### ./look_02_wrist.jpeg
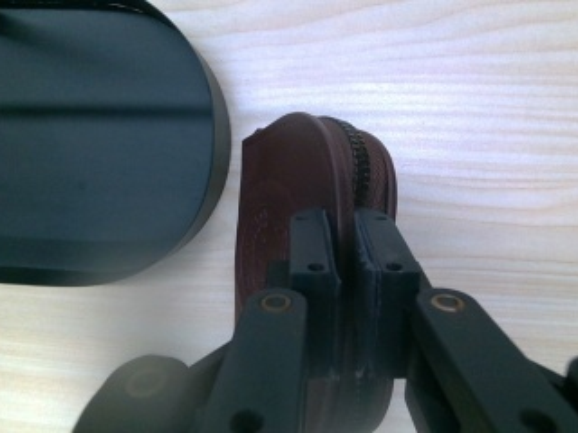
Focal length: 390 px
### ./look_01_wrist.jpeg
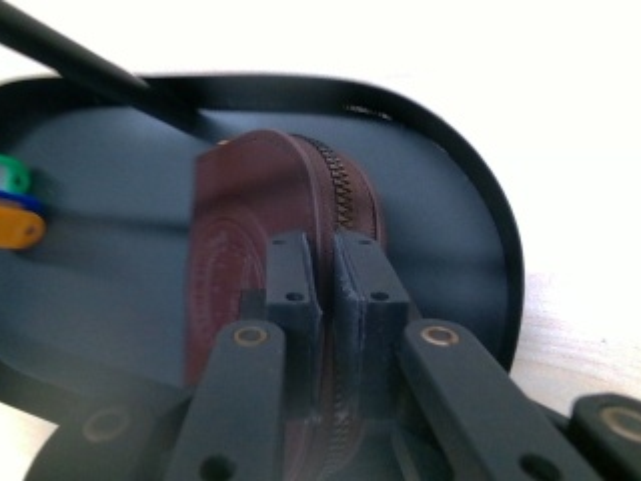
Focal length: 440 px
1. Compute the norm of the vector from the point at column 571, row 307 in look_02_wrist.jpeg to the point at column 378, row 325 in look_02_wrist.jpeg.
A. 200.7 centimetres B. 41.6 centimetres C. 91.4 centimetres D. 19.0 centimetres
D.
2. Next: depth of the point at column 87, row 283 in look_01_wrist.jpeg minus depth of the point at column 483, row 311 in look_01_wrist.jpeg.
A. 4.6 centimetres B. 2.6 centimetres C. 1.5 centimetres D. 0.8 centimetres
A.
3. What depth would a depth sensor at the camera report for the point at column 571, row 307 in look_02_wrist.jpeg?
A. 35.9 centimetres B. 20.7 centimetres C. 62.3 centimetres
B.
